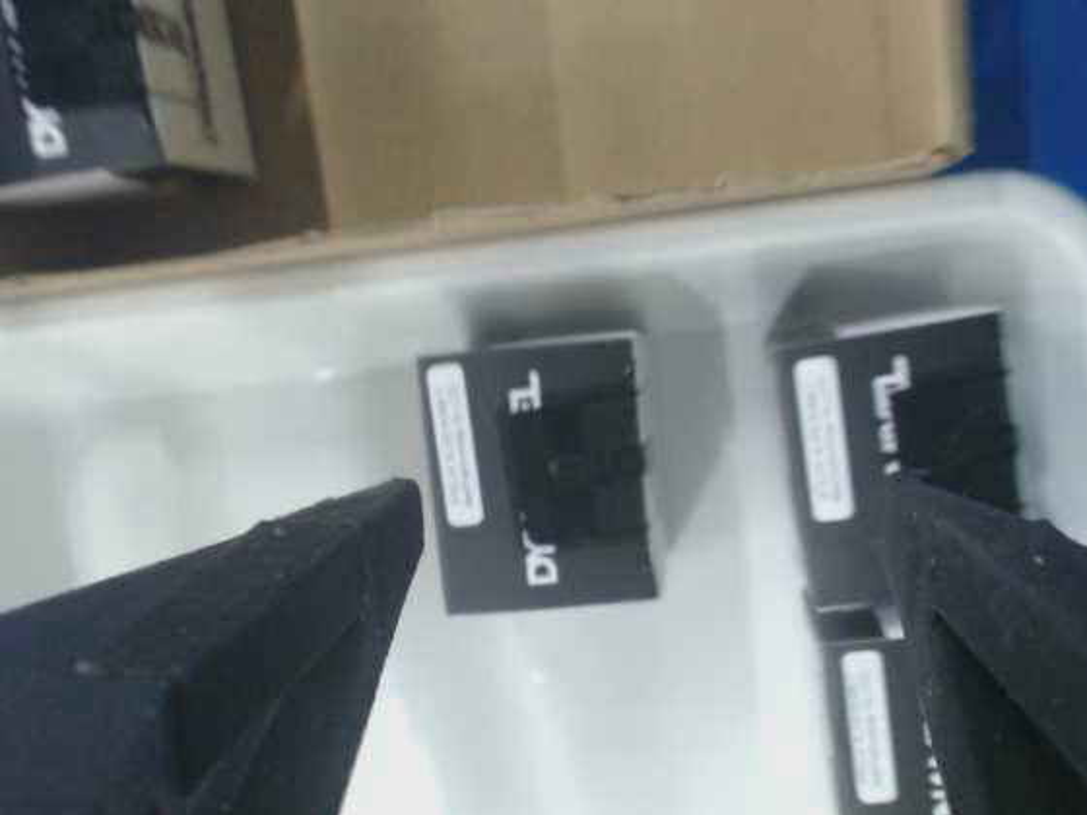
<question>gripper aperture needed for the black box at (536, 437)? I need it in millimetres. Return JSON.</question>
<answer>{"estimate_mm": 46}</answer>
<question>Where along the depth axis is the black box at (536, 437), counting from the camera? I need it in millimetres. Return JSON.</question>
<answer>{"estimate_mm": 267}</answer>
